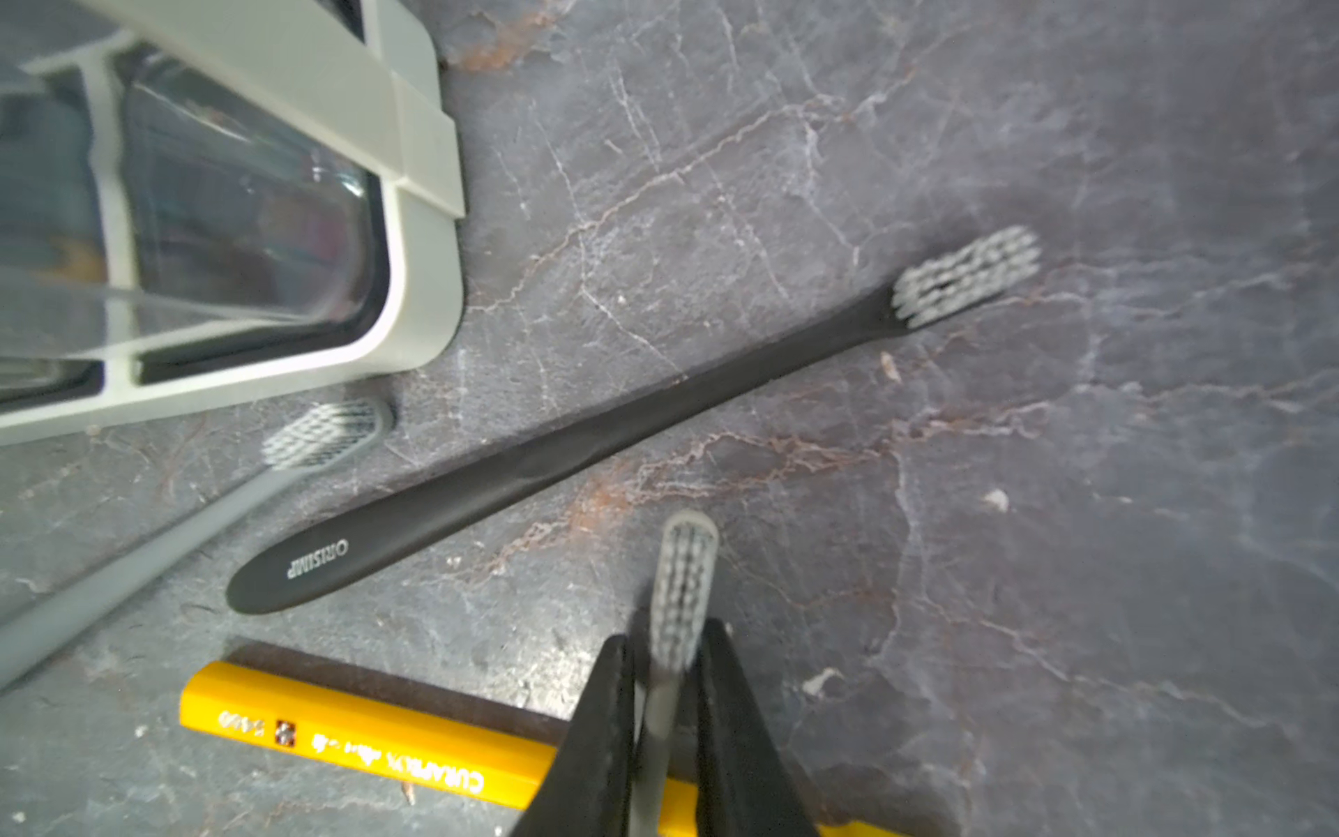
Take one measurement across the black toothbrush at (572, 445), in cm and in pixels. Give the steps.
True span ≈ 19.1 cm
Endpoints: (228, 600), (1036, 239)
Span in pixels = √((1036 − 228)² + (600 − 239)²) = 885 px
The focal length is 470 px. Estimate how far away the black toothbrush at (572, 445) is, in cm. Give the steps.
Distance from the camera = focal length × true span ÷ span in pixels = 470 × 19.1 ÷ 885 = 10.1 cm
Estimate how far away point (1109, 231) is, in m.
0.09
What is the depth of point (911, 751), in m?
0.09
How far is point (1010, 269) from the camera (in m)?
0.08
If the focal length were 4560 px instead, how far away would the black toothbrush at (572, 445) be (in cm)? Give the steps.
Distance from the camera = focal length × true span ÷ span in pixels = 4560 × 19.1 ÷ 885 = 98.4 cm
